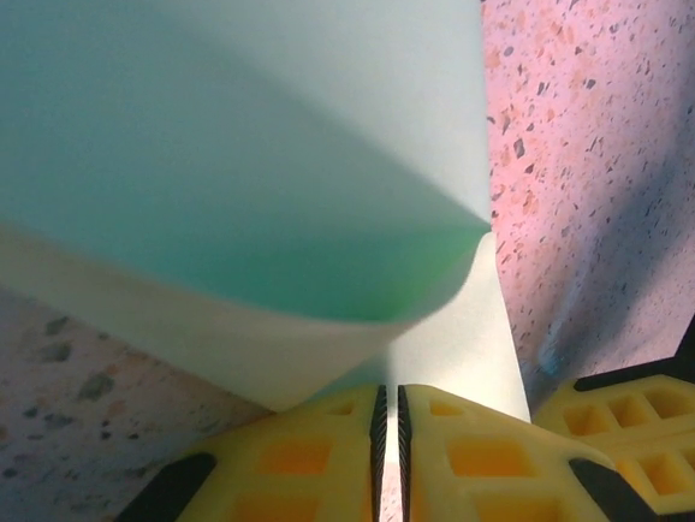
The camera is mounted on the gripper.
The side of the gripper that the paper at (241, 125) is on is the left.
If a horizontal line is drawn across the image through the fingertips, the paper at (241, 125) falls above it.
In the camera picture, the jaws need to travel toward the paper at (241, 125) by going up.
